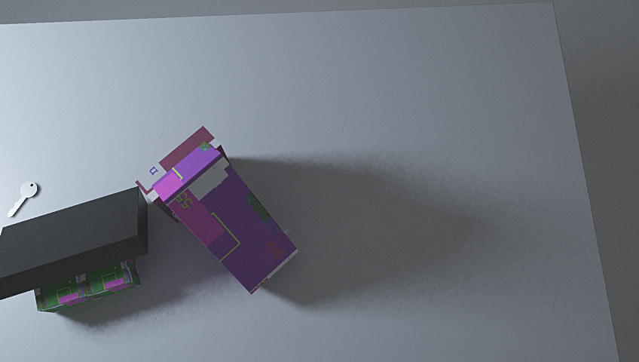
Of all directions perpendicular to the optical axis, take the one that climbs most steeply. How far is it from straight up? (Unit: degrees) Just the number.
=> 74
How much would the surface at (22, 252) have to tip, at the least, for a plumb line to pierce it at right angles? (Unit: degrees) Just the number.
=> 36
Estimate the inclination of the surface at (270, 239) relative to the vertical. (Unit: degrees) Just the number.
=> 43
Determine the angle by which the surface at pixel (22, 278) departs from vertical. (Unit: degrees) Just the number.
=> 36
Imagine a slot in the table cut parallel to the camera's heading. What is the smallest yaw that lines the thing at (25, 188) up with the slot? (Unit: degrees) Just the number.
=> 40
